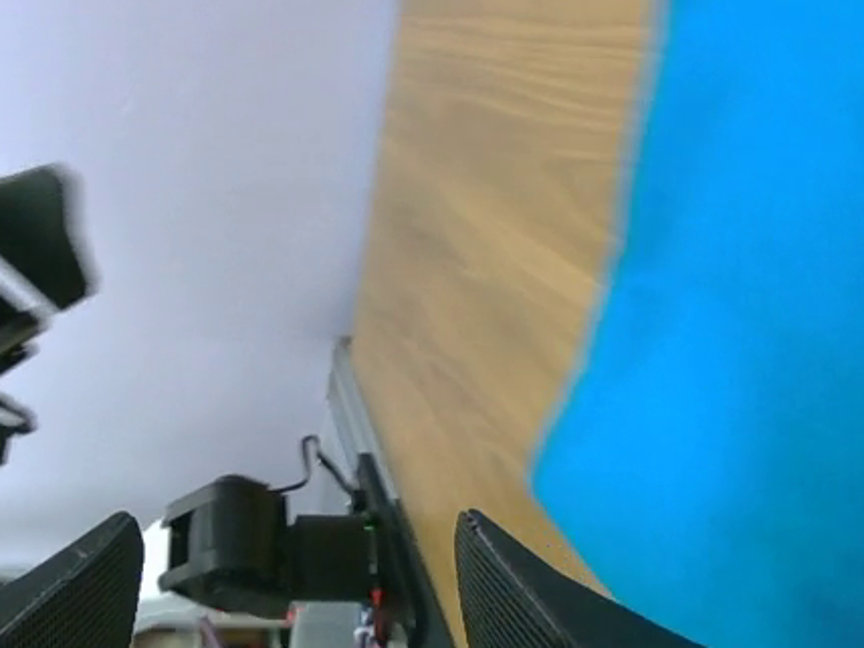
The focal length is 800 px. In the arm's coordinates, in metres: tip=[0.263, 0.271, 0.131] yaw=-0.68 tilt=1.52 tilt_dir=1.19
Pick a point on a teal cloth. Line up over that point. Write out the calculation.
Teal cloth: pixel (753, 463)
Where the gripper would land: (813, 545)
Error right in the image ≈ -0.007 m
Error up in the image ≈ 0.021 m
Image right, in the arm's axes = (cos(yaw), sin(yaw)) = (cos(-0.68), sin(-0.68)) = (0.778, -0.629)
Image up, in the arm's axes = (-sin(yaw), cos(yaw)) = (0.629, 0.778)
Move = error right × image right + error up × image up = -0.007 × (0.778, -0.629) + 0.021 × (0.629, 0.778) = (0.008, 0.021) m
Target = tip + move = (0.263, 0.271) + (0.008, 0.021) = (0.271, 0.292) m
Distance to move = √(0.008² + 0.021²) = 0.022 m
Lined up already (within 0.02 m)? 0.022 ≥ 0.02, so no
